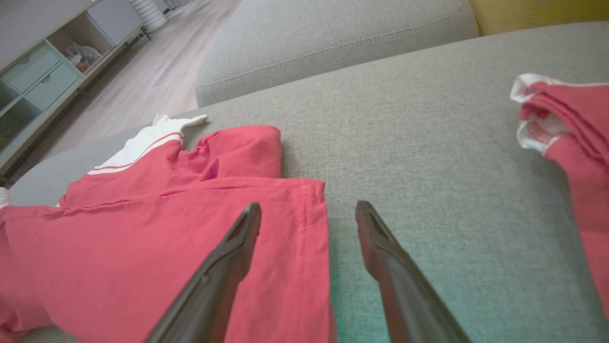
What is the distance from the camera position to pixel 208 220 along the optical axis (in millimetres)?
143

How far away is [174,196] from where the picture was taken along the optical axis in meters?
0.16

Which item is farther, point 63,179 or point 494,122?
point 63,179

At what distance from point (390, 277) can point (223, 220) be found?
4.03 inches

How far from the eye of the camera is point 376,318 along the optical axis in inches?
4.63

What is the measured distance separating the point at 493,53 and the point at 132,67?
2639 mm

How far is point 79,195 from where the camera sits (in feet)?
0.84

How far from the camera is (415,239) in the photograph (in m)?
0.13

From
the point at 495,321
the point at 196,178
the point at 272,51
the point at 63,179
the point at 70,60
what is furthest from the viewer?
the point at 70,60

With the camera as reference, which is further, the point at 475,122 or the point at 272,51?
the point at 272,51

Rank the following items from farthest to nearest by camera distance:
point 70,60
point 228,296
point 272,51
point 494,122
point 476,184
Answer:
point 70,60, point 272,51, point 494,122, point 476,184, point 228,296

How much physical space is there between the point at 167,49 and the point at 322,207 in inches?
97.98

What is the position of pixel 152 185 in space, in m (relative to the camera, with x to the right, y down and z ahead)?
(-0.138, -0.005, 0.211)

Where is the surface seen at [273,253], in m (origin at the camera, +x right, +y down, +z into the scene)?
(-0.017, 0.034, 0.126)

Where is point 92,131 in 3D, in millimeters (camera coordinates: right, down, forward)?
(-1388, -388, 1486)

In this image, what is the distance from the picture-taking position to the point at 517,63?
0.640 ft

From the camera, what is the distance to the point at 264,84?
1.428 feet

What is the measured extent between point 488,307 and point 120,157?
0.39 metres

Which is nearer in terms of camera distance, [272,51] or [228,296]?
[228,296]

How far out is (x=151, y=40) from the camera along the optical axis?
7.781 feet

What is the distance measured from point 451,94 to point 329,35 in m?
0.28

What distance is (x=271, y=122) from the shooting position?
0.24 m
